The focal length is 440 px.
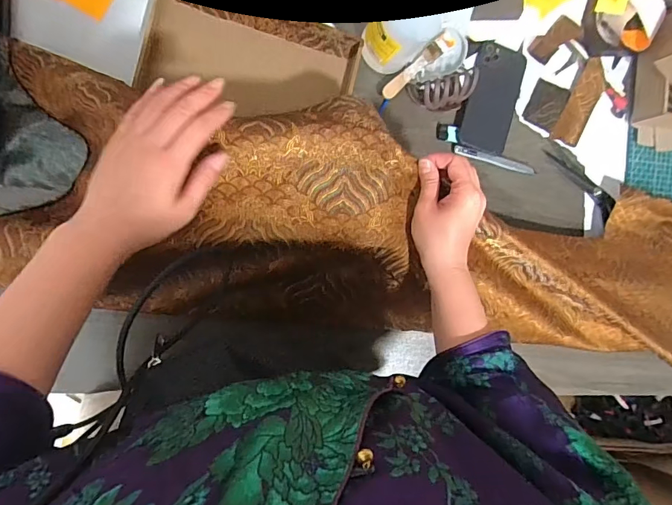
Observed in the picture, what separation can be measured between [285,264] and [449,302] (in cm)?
17.5

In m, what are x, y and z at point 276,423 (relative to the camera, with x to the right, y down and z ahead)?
(-0.034, 0.097, 0.249)

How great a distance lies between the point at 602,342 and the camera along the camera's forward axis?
693mm

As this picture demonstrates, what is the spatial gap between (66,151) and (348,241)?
0.388m

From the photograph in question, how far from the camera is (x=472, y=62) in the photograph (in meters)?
0.662

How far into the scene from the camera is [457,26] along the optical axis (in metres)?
0.646

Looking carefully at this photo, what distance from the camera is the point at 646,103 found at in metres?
0.717

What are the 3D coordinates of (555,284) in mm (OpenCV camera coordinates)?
(302, 44, 601)

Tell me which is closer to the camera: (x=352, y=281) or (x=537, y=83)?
(x=352, y=281)

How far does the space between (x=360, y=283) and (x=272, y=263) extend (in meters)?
0.107

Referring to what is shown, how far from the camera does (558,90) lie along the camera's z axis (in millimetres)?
720

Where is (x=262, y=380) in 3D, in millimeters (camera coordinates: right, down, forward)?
(-53, 91, 313)

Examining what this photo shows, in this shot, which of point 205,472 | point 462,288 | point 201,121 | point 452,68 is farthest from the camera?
point 452,68

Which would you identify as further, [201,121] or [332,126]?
[332,126]

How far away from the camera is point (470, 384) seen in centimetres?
40.3

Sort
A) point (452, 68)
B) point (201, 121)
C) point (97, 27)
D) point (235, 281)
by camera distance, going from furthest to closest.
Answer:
point (452, 68) → point (97, 27) → point (235, 281) → point (201, 121)

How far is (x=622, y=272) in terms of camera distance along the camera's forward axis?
70.8 cm

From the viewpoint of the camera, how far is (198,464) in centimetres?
22.8

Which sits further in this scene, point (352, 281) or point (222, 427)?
point (352, 281)

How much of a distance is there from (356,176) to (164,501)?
0.340 metres

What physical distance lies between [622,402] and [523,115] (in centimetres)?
107.7

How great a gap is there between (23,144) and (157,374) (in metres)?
0.378

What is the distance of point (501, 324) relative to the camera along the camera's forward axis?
0.598 meters
